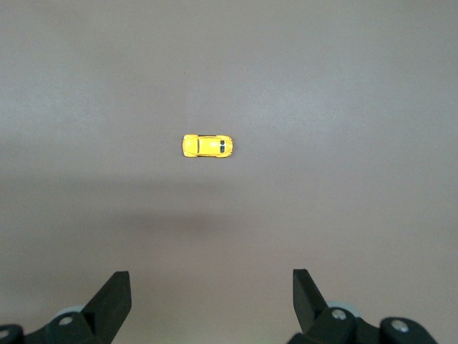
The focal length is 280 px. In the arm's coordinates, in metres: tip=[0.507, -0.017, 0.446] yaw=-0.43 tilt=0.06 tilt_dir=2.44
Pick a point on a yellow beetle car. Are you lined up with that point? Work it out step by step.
Yellow beetle car: at (207, 146)
Where the gripper would land: (236, 180)
Gap right in the picture ~ -0.054 m
Gap up in the picture ~ 0.074 m
Picture right, in the arm's axes = (cos(yaw), sin(yaw)) = (cos(-0.43), sin(-0.43)) = (0.909, -0.417)
Picture up, in the arm's axes = (-sin(yaw), cos(yaw)) = (0.417, 0.909)
Move = gap right * picture right + gap up * picture up = -0.054 * (0.909, -0.417) + 0.074 * (0.417, 0.909) = (-0.018, 0.090) m
New position = tip + move = (0.507, -0.017) + (-0.018, 0.090) = (0.489, 0.073) m
Distance to move = sqrt((-0.018)**2 + 0.090**2) = 0.092 m
Lined up (within 0.02 m)? 0.092 >= 0.02, so no
